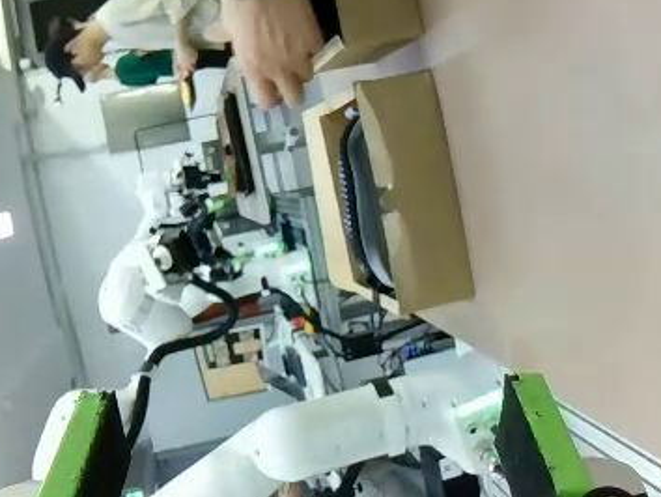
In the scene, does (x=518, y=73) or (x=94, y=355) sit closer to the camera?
(x=518, y=73)

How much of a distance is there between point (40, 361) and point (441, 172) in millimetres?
4595

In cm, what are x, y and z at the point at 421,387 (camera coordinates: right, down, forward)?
(13.7, 20.7, 99.6)

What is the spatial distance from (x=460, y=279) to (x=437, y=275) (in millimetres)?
26

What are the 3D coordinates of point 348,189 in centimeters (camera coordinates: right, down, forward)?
(2.1, -6.7, 77.4)

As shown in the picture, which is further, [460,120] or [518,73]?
[460,120]

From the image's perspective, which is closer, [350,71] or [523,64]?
[523,64]

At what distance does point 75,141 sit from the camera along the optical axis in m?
5.439

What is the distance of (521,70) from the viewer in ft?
1.643

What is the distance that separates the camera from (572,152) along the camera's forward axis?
45.9 centimetres

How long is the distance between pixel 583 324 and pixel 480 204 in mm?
180

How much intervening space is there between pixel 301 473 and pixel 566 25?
0.708m

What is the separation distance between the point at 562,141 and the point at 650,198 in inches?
3.98

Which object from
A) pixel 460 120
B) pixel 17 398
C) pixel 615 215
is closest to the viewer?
pixel 615 215

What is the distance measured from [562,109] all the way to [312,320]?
2250 millimetres

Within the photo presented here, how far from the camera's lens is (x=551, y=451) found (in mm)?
109

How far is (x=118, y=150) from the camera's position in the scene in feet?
18.152

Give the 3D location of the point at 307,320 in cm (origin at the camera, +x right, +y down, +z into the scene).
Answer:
(-9.2, 28.8, 270.9)

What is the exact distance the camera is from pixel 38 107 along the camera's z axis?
5.319 metres

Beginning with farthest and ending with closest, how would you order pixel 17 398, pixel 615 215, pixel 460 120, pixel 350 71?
pixel 17 398, pixel 350 71, pixel 460 120, pixel 615 215

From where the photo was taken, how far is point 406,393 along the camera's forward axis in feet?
3.261

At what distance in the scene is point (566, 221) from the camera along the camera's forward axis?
489 mm

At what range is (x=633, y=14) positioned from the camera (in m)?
0.353
